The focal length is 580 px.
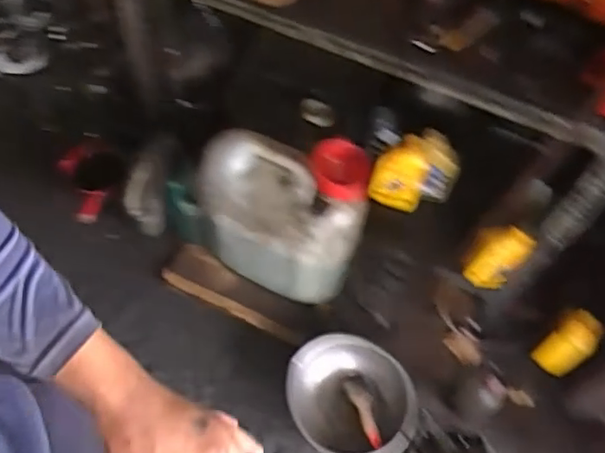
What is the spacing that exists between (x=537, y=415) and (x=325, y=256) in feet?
2.25

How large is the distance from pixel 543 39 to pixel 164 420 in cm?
92.0

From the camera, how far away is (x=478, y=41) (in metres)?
1.04

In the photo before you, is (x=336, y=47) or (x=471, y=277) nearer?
(x=336, y=47)

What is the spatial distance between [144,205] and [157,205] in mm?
37

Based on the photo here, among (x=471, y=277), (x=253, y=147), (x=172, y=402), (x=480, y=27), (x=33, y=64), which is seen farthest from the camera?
(x=33, y=64)

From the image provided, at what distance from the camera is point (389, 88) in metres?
1.63

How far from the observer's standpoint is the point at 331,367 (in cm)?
140.4

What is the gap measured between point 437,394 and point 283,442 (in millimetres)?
382

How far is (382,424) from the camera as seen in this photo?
140.0 centimetres

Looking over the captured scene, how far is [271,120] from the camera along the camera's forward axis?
4.873ft

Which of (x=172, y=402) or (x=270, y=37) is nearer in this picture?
(x=172, y=402)

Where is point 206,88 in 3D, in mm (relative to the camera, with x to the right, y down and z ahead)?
(-263, -376, 1559)

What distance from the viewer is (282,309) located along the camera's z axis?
5.047 feet

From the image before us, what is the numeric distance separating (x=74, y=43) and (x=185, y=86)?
34.9 cm

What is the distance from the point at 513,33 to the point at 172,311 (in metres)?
1.04

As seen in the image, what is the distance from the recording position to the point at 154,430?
0.41 m

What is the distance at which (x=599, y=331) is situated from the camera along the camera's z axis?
1.30 metres

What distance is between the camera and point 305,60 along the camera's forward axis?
1.59 metres

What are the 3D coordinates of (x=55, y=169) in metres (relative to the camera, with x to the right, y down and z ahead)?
(-0.707, -0.162, 1.636)

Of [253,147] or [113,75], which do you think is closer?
[253,147]

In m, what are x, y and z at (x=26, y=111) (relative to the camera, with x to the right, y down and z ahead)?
(-0.816, -0.341, 1.679)

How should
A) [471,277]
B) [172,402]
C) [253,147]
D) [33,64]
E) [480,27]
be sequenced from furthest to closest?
[33,64] > [471,277] > [253,147] > [480,27] > [172,402]
